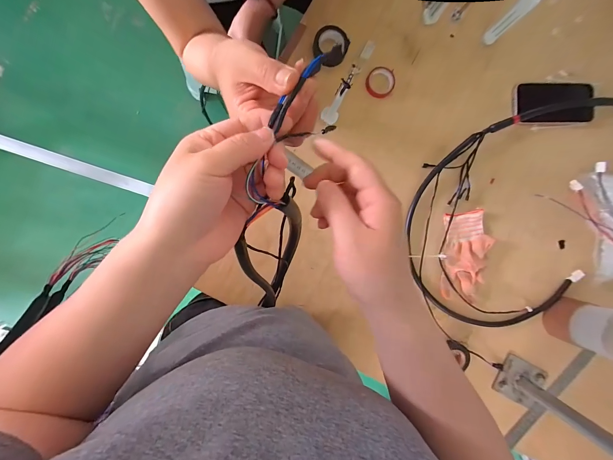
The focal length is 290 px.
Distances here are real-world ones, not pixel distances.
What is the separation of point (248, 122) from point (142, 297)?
14.2 cm

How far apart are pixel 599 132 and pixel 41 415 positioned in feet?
2.740

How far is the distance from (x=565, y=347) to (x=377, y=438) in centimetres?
54.7

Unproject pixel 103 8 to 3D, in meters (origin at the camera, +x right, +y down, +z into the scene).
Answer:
(-0.755, -0.823, 1.063)

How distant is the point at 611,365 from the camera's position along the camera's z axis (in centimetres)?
60.3

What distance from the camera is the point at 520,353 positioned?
57.1 cm

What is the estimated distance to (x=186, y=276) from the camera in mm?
200

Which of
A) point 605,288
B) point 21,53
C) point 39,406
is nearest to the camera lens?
point 39,406

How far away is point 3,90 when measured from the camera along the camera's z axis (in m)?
1.082

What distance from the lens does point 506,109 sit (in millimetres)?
501

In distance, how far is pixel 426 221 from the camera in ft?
1.656

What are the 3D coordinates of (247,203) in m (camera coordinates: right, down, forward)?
(-0.047, -0.021, 0.227)

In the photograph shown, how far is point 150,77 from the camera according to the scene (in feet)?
3.954

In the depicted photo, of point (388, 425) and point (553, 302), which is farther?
point (553, 302)

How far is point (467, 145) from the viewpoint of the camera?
0.500 m

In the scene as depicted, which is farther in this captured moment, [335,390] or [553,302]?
[553,302]

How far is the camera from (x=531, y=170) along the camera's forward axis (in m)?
0.527

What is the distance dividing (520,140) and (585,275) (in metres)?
0.279

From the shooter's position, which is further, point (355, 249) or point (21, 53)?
point (21, 53)

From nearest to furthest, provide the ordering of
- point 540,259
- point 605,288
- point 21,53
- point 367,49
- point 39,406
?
1. point 39,406
2. point 367,49
3. point 540,259
4. point 605,288
5. point 21,53

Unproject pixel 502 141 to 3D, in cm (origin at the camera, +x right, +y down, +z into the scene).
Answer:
(34.9, -15.7, 51.0)

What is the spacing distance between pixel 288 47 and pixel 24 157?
50.94 inches

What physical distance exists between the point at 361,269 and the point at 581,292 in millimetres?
676
